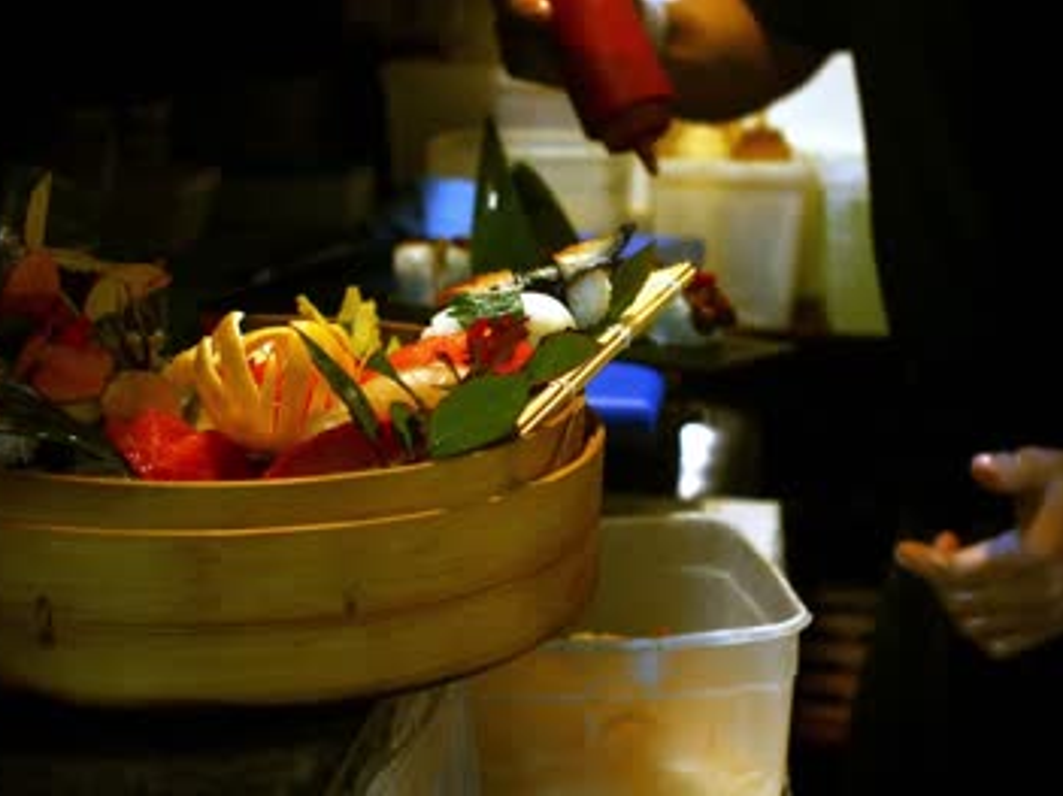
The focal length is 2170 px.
distance camera to the wooden skewer @ x=607, y=343: 96 cm.
more remote of the surface at x=910, y=652 and the surface at x=537, y=519: The surface at x=910, y=652.
est. distance the bamboo steamer basket @ x=207, y=570 to the surface at x=752, y=664: 30 cm.
spatial distance the wooden skewer @ x=607, y=343 to the green garnish leaf @ x=343, y=388: 13 cm.
the surface at x=537, y=519–the surface at x=910, y=652 distance: 51 cm.
depth at the bamboo steamer basket @ x=207, y=570: 85 cm.
the green garnish leaf @ x=343, y=388 camera range: 89 cm.
